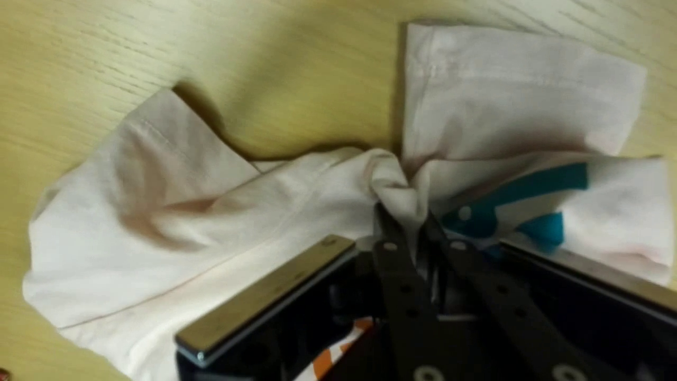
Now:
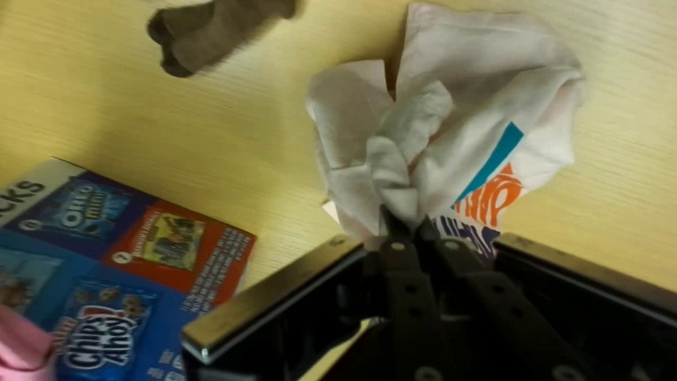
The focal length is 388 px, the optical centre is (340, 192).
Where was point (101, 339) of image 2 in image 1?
out of view
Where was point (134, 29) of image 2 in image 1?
out of view
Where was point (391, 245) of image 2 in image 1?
on the gripper
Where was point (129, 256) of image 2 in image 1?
out of view
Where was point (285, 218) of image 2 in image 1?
[59, 347]
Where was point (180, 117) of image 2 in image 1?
out of view
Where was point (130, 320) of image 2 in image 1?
out of view
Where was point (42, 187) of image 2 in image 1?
out of view
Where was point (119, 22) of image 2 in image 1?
out of view
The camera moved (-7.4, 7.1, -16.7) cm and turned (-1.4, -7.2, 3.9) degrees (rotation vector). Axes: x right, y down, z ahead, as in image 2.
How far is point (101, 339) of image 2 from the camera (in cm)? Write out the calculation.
Match in image 1: out of view, so can't triangulate
Depth by eye: about 28.1 cm
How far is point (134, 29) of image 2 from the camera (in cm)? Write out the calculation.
Match in image 1: out of view, so can't triangulate
Depth by eye: about 34.3 cm
